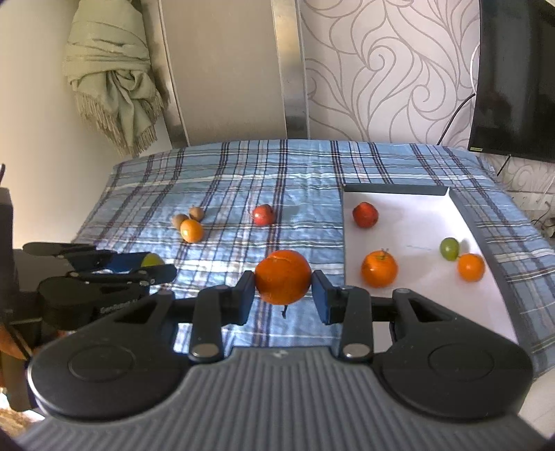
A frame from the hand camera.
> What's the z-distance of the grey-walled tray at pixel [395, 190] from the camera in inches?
about 13.8 inches
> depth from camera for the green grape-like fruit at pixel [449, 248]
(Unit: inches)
about 10.2 inches
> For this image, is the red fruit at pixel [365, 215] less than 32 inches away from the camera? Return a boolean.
true
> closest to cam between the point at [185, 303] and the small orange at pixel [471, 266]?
the point at [185, 303]
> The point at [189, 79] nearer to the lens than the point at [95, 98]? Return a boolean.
false
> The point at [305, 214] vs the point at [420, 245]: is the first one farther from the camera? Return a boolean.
true
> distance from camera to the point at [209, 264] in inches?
about 12.4 inches
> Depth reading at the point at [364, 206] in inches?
about 12.9 inches
